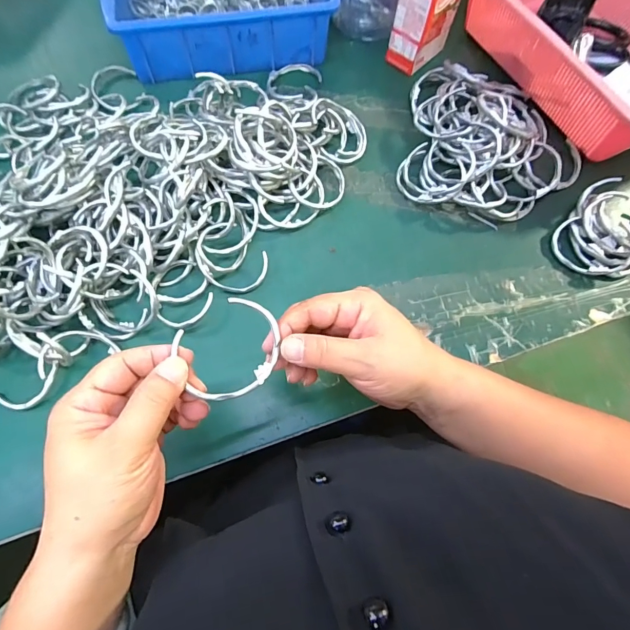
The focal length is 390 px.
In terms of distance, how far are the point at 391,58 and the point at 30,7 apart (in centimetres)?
47.0

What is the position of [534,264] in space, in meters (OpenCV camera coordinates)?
(0.213, -0.050, 0.386)

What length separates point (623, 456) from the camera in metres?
0.27

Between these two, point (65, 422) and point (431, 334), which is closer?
point (65, 422)

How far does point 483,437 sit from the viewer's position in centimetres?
26.6

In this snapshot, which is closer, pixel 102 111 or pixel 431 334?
pixel 431 334

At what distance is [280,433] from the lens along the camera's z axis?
0.32 metres

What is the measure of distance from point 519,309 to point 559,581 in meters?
0.25

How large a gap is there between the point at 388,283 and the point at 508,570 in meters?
0.24

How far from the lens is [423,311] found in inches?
14.22

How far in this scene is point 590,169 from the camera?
420 mm

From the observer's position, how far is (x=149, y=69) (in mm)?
412

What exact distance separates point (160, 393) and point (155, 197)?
7.78 inches

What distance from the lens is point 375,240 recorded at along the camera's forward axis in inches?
15.11

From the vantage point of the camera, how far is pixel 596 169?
0.42 m

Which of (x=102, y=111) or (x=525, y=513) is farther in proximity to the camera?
(x=102, y=111)

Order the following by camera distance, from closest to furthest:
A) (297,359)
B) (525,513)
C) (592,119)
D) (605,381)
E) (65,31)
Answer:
(525,513) < (297,359) < (592,119) < (65,31) < (605,381)

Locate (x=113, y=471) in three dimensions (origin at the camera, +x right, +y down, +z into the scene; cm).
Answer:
(-9.7, 7.5, 18.5)

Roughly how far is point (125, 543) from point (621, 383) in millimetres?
1293

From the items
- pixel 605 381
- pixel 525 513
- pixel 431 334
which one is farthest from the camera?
pixel 605 381

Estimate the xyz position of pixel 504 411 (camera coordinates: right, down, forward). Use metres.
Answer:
(0.124, 0.063, 0.264)

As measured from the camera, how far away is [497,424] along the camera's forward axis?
261 mm

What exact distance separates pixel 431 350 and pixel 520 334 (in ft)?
0.50
